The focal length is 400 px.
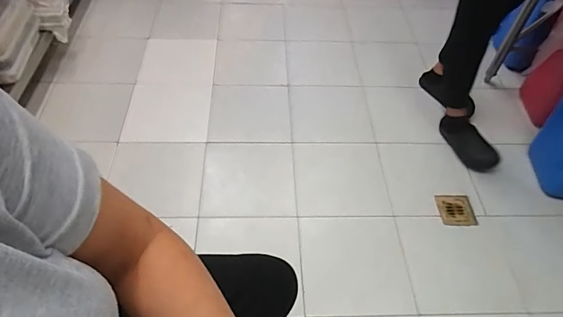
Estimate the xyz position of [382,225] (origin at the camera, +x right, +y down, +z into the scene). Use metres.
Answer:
(0.309, 0.207, 1.220)

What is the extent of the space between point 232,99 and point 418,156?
0.763 metres

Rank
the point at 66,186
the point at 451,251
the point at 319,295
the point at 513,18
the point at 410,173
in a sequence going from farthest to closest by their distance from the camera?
1. the point at 513,18
2. the point at 410,173
3. the point at 451,251
4. the point at 319,295
5. the point at 66,186

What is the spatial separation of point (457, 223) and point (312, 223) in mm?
467

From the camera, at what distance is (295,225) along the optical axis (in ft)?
3.968

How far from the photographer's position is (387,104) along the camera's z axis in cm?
164.0

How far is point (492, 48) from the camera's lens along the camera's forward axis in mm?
1661

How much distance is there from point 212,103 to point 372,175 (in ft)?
2.395

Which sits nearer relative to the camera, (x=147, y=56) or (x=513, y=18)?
(x=513, y=18)

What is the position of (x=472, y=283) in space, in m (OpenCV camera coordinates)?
(0.538, 0.351, 1.119)

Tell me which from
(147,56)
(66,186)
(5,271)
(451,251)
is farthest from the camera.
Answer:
(147,56)

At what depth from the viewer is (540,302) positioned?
1.094m

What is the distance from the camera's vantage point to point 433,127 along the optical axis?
1.519 metres

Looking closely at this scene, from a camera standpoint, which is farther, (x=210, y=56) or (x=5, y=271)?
(x=210, y=56)

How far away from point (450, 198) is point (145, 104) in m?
1.249

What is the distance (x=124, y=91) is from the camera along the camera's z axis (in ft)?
5.386

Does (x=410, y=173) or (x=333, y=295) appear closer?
(x=333, y=295)

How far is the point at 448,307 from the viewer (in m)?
1.071

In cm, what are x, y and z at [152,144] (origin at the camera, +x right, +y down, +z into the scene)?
(-45.4, -4.9, 139.4)

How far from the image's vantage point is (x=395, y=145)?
4.704 feet

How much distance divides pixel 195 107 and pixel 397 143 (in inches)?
32.79

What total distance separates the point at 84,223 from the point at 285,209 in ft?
3.272

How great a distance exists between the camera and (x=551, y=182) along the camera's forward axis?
1312mm
